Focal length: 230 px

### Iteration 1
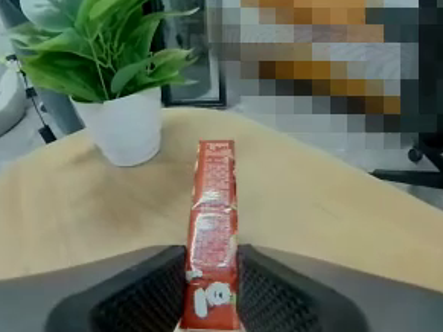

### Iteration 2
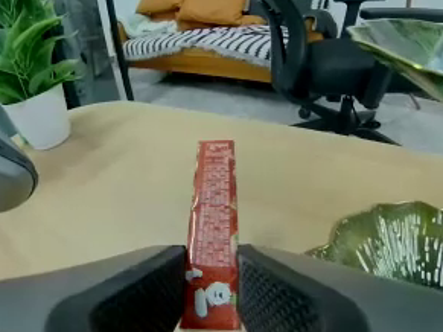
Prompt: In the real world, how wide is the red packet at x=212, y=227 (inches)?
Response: It's about 1 in across.

